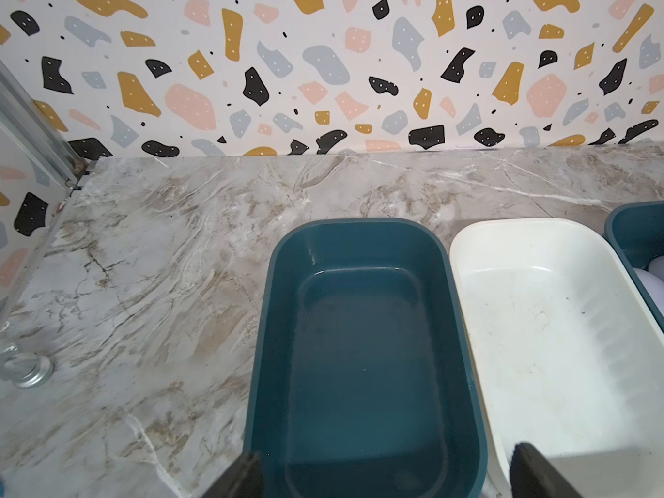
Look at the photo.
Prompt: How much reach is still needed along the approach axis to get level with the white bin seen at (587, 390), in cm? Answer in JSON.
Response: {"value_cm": 16.6}

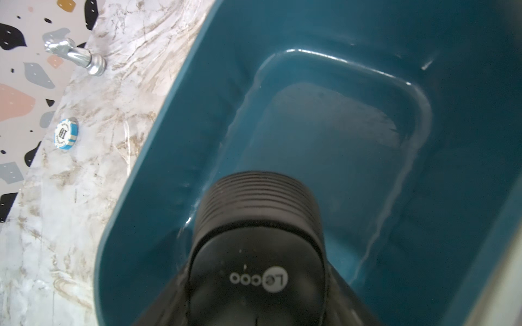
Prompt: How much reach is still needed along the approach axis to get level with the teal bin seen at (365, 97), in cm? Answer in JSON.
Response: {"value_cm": 7.7}

